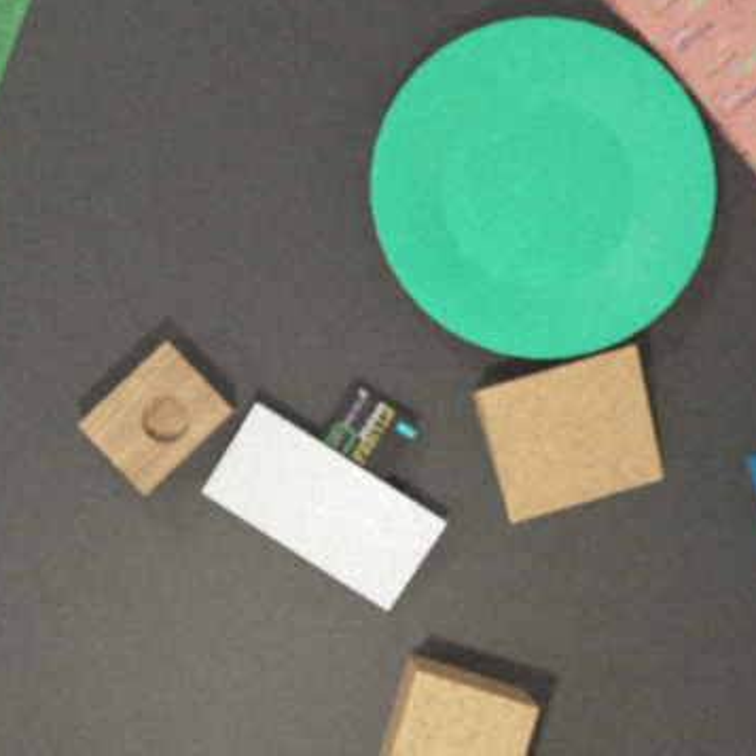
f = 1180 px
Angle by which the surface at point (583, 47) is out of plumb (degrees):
69 degrees
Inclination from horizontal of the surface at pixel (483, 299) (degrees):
20 degrees
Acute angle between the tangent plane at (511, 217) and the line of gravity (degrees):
90 degrees
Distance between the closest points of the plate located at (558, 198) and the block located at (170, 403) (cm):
14 centimetres
